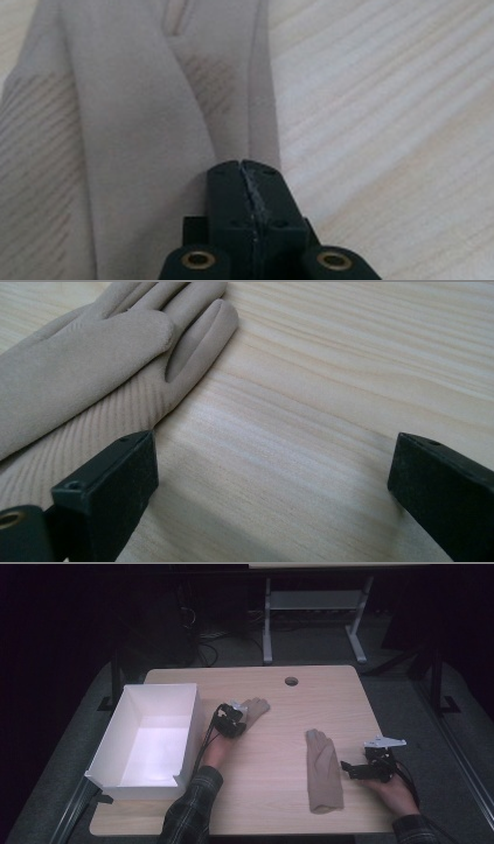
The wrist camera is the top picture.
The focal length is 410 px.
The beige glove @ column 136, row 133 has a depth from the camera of 10.3cm.
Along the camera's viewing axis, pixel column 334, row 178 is 12.3cm out.
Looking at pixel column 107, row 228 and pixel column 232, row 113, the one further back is pixel column 232, row 113.
